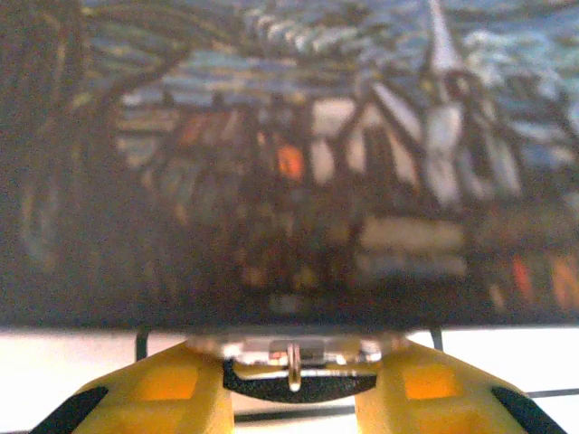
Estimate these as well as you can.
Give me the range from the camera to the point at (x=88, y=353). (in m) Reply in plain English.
I'd say 0.117 metres.
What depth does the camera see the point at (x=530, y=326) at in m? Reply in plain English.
Estimated at 0.125 metres.
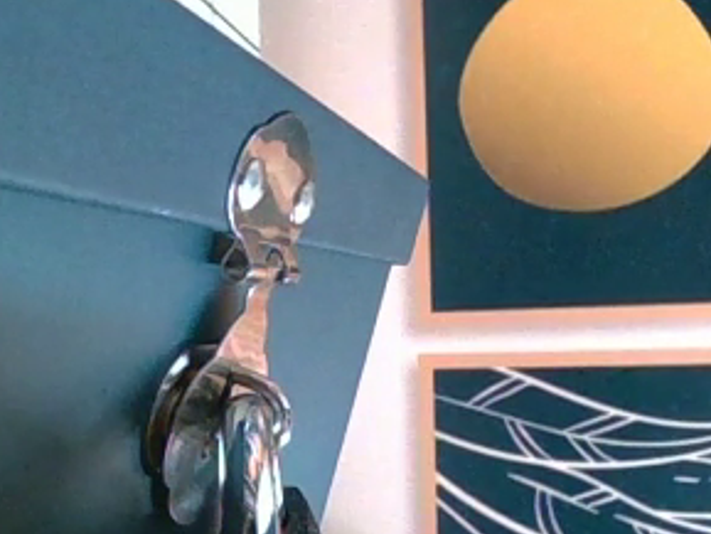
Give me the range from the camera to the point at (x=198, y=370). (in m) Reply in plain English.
I'd say 0.101 metres.
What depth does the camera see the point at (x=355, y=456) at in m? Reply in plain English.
Estimated at 0.724 metres.
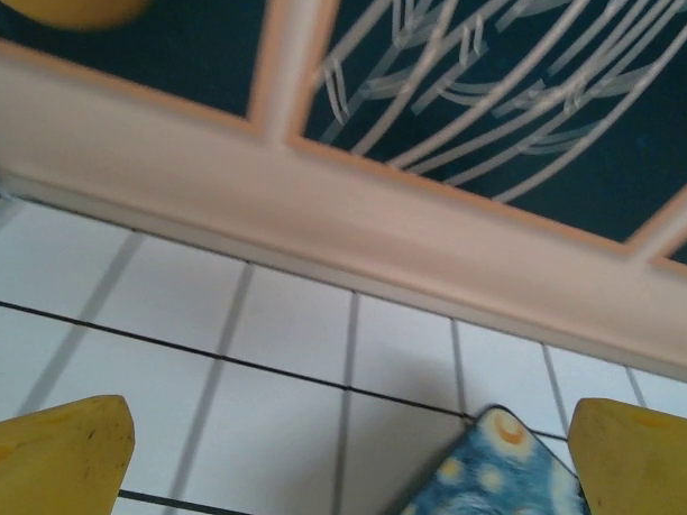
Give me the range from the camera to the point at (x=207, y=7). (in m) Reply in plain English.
I'd say 0.296 metres.
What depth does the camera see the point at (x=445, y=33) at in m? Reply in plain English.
Estimated at 0.295 metres.
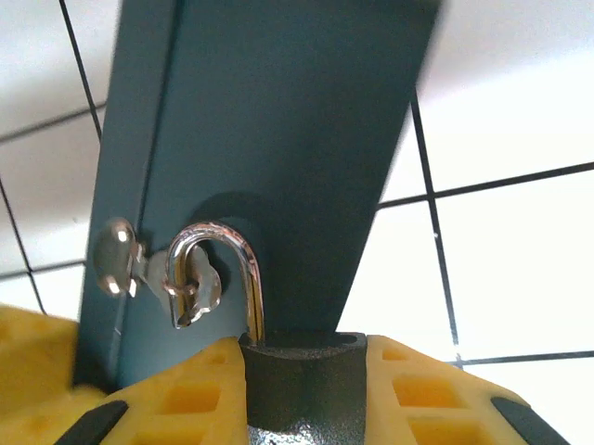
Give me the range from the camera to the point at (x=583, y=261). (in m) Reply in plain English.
I'd say 0.188 metres.
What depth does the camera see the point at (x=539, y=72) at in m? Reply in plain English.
Estimated at 0.178 metres.
